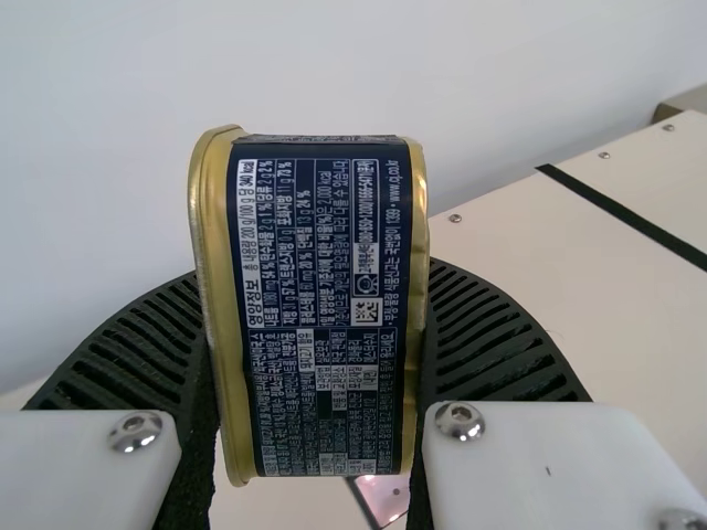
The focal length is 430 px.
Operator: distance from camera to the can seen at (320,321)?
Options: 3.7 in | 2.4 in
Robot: 3.7 in
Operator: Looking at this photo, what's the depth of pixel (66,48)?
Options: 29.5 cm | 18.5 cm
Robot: 29.5 cm
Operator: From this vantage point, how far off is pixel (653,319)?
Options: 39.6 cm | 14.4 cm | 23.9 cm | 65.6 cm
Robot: 39.6 cm
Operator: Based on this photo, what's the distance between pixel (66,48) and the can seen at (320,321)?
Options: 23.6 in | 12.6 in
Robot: 12.6 in
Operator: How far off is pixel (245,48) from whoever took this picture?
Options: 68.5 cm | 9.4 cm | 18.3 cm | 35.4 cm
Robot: 35.4 cm
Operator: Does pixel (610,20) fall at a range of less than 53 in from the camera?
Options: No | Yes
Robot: Yes
